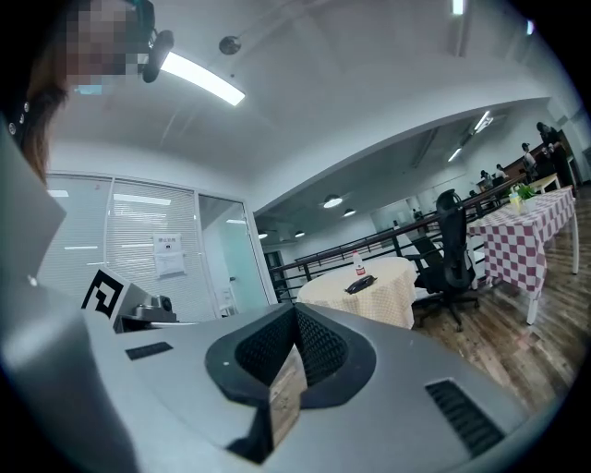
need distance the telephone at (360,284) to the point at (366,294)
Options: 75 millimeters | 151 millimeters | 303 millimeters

75 millimeters

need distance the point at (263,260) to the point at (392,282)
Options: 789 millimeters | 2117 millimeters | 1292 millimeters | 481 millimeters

2117 millimeters

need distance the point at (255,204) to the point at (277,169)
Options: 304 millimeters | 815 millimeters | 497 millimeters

815 millimeters

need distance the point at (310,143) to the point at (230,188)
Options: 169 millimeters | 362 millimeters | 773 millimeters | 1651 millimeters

1651 millimeters

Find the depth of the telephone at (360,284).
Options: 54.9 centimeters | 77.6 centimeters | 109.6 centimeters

77.6 centimeters

